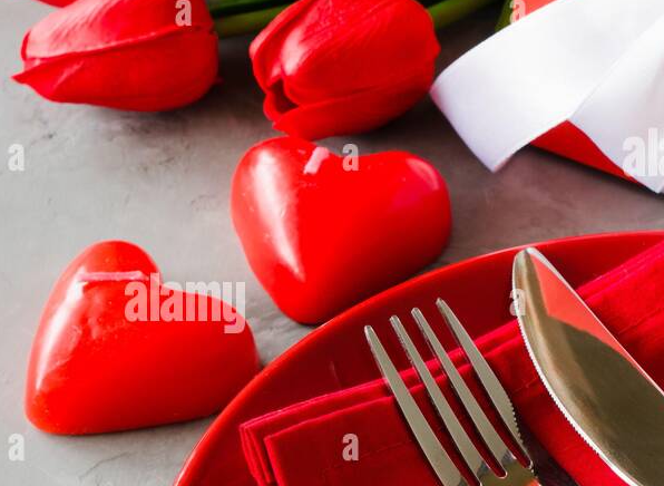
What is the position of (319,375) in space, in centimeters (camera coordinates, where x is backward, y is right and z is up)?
(-44, 0, -4)

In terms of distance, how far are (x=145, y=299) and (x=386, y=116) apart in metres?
0.15

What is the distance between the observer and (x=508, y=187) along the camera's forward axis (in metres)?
0.59

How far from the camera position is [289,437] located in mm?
401

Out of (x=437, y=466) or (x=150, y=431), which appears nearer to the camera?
(x=437, y=466)

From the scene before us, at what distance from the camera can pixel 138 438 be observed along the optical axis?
1.63 ft

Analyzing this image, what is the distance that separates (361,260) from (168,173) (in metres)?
0.11

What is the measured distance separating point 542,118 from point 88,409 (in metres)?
0.21

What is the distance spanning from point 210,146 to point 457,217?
0.11m

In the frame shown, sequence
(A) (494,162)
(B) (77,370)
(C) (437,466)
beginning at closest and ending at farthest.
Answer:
1. (C) (437,466)
2. (B) (77,370)
3. (A) (494,162)

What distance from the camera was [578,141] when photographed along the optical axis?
1.91ft

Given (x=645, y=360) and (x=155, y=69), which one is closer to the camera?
(x=645, y=360)

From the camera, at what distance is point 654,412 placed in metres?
0.43

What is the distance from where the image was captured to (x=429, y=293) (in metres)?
0.46

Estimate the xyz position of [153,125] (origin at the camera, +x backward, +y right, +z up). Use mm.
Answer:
(-615, -79, 52)

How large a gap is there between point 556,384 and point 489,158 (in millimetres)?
172

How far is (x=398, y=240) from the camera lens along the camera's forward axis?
537 millimetres

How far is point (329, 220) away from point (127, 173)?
114 millimetres

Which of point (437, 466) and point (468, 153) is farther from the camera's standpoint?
point (468, 153)

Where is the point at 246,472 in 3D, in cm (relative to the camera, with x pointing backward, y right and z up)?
(-41, -3, -7)

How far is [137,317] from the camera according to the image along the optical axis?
0.50m

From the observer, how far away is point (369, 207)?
0.53 metres

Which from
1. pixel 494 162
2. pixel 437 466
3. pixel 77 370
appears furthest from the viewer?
pixel 494 162
